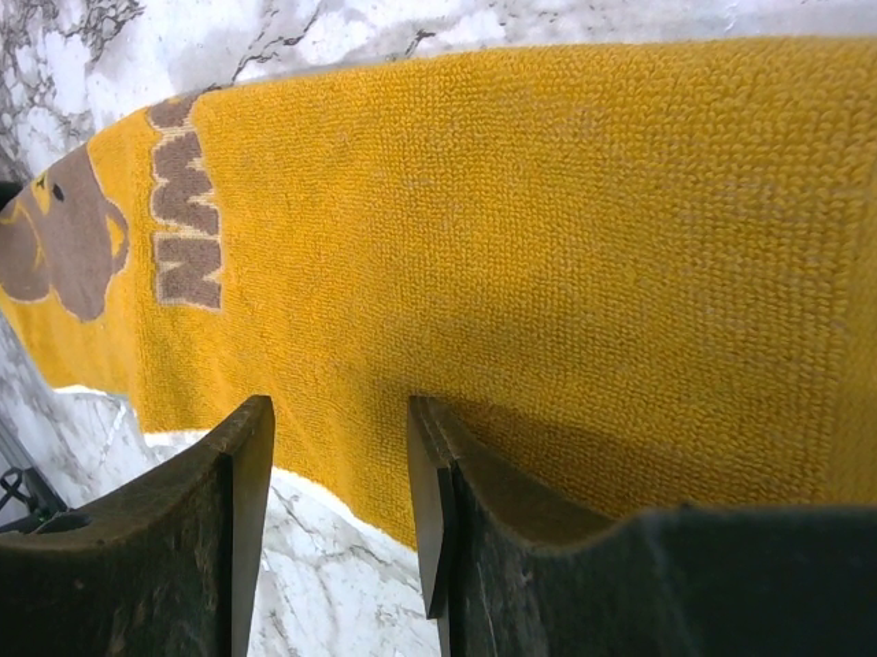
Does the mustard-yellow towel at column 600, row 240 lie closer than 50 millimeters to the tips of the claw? no
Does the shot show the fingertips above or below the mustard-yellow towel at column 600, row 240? below
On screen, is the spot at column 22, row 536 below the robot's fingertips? yes
